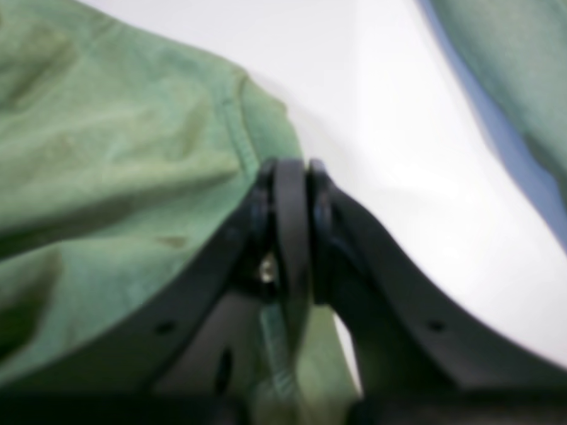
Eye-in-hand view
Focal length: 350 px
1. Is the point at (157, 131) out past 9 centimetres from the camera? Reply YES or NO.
YES
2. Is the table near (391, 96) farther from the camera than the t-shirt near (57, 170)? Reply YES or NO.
YES
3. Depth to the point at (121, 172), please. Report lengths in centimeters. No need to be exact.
about 14 centimetres
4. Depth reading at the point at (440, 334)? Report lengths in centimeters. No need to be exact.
about 5 centimetres
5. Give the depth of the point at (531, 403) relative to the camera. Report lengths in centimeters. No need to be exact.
about 4 centimetres
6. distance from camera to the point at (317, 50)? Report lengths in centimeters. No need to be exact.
about 17 centimetres
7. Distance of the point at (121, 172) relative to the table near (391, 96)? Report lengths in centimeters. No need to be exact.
about 13 centimetres
